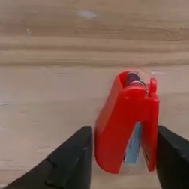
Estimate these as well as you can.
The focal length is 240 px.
the small red stapler @ [127, 133] width, estimated: 2.6 cm
the small red stapler @ [127, 133] size along longest axis: 4.0 cm
